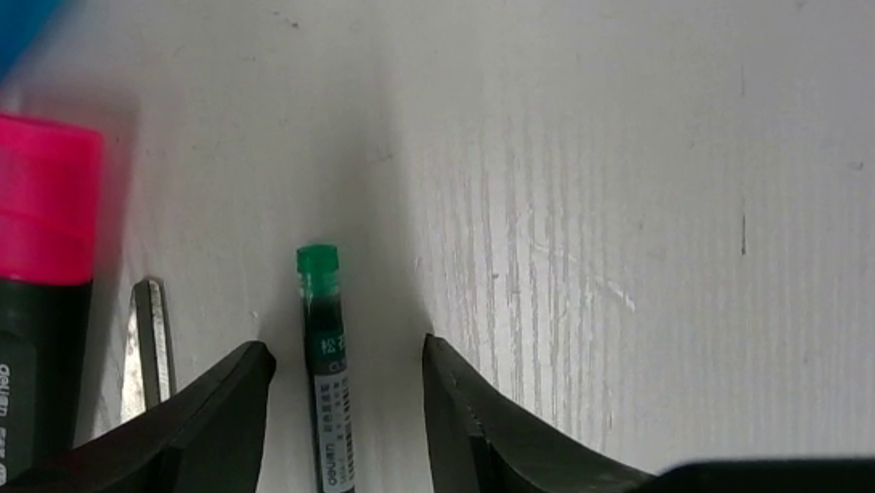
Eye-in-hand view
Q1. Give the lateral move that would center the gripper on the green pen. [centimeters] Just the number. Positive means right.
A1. -0.6

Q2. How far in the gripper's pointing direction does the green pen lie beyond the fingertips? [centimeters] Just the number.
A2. 1.1

